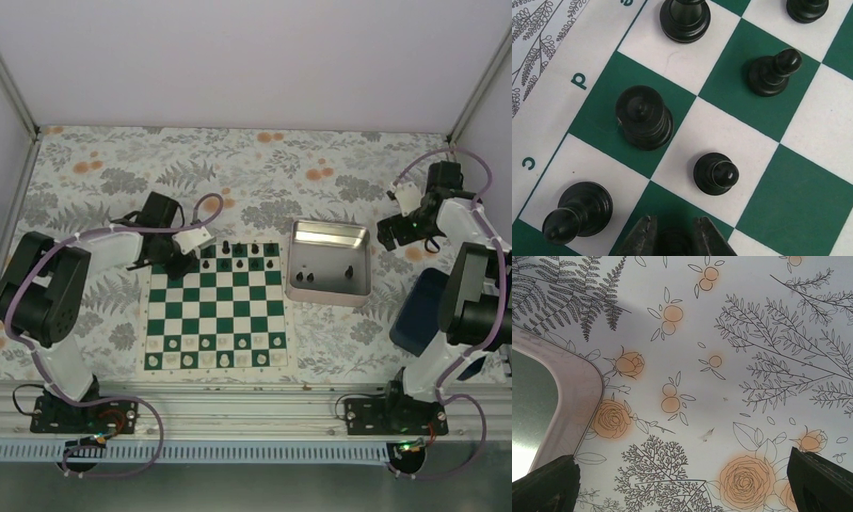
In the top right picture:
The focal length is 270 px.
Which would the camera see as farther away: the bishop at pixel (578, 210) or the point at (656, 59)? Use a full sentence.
Between the bishop at pixel (578, 210) and the point at (656, 59), the more distant from the lens is the point at (656, 59).
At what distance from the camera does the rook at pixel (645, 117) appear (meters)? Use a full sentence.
In camera coordinates, the rook at pixel (645, 117) has a depth of 0.067 m.
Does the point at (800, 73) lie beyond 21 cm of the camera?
no
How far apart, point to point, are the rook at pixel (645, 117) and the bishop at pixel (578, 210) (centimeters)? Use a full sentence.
The vector from the rook at pixel (645, 117) to the bishop at pixel (578, 210) has a length of 3.8 cm.
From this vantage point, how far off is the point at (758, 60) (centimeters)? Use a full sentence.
In camera coordinates, the point at (758, 60) has a depth of 10.7 cm.
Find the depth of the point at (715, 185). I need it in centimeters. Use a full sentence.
Along the camera's viewing axis, the point at (715, 185) is 9.0 cm out.
